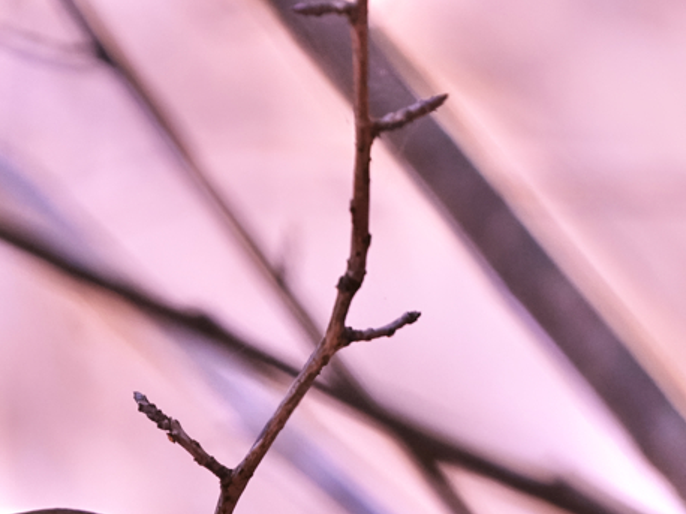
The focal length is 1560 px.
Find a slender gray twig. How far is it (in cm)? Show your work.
Pixel: (181, 438)
Opposite edges: (135, 397), (229, 478)
Apparent size = sqrt((229 - 135)^2 + (478 - 397)^2) = 124 px
Actual size: about 2.1 cm
Distance = focal length * actual size / apparent size = 1560 * 2.1 / 124 = 26.4 cm
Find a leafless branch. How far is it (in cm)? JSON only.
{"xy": [376, 412], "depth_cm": 32.3}
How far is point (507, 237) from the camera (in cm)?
36.2
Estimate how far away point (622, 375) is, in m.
0.35
